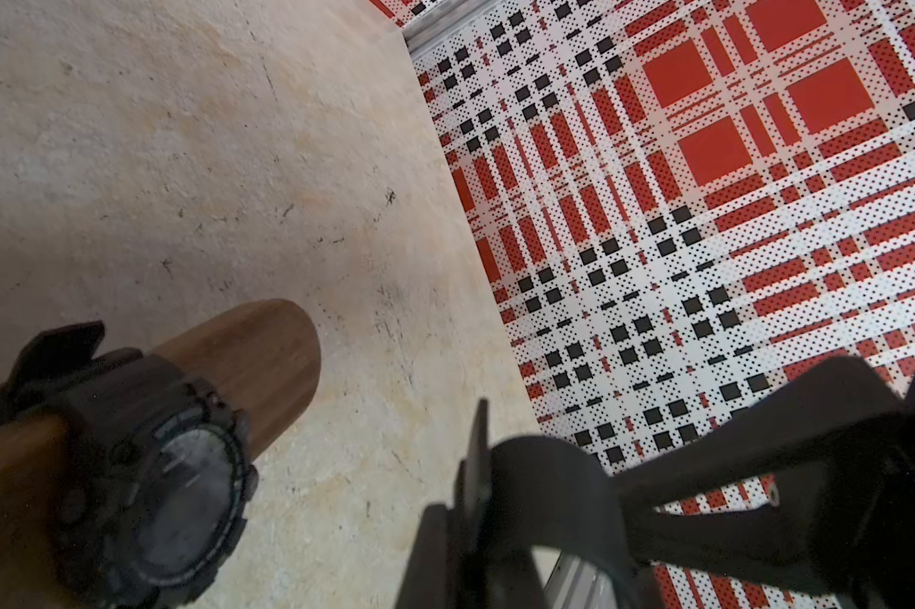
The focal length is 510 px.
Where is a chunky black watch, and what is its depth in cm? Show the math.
Location: (157, 492)
Opposite edges: (74, 324), (197, 598)
Size in pixels = √((197 − 74)² + (598 − 324)²) = 300 px
Actual size ≈ 7.9 cm
Depth = focal length × actual size ÷ size in pixels = 510 × 7.9 ÷ 300 = 13.4 cm
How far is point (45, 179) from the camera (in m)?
0.235
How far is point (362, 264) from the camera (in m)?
0.445
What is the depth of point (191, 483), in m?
0.137
